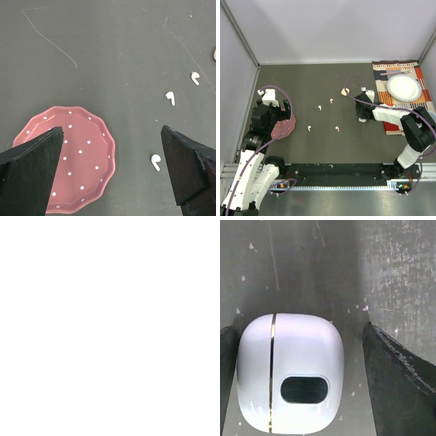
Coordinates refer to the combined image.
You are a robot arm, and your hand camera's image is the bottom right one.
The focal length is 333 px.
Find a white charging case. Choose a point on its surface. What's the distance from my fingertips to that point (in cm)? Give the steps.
Where the fingertips would meet: at (299, 333), depth ≈ 14.9 cm
White charging case: at (289, 372), depth ≈ 13.4 cm
Forward = object depth − fingertip depth = 13.4 − 14.9 = -1.5 cm
Right of the fingertips ≈ -0.4 cm
Down from the fingertips ≈ 1.4 cm
Total distance = √(forward² + right² + down²) = √((-1.5)² + (-0.4)² + 1.4²) = 2.1 cm
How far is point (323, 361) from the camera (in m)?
0.134
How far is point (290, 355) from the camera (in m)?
0.134
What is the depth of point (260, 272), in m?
0.145
